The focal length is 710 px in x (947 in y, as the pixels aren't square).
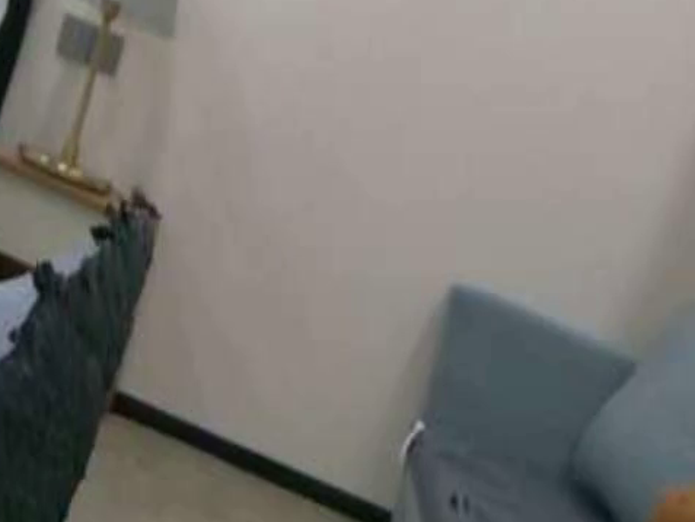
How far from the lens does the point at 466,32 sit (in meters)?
2.046

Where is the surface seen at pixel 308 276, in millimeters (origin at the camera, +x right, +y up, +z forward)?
(-109, -34, 2058)

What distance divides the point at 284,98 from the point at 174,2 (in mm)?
368

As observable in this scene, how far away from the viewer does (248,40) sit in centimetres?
206.3

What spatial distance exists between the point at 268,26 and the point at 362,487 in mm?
1034

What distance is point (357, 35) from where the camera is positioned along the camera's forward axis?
205.5 centimetres

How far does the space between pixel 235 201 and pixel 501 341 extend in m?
0.811

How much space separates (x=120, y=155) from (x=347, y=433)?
34.94 inches

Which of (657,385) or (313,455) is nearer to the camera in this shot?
(657,385)

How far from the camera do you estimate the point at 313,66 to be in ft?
6.753

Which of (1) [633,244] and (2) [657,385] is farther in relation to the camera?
(1) [633,244]

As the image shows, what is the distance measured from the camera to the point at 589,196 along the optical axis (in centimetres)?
203.9

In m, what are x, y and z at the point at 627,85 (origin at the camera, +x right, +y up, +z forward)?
(0.827, 0.388, 2.035)

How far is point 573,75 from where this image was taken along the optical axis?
6.690 feet

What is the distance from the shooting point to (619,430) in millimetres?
1581

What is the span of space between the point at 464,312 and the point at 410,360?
227mm

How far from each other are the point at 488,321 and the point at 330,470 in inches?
22.18

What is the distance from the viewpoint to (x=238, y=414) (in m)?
2.055

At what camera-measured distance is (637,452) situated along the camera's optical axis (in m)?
1.450

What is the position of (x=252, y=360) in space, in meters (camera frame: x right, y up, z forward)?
(-0.266, -0.215, 2.058)
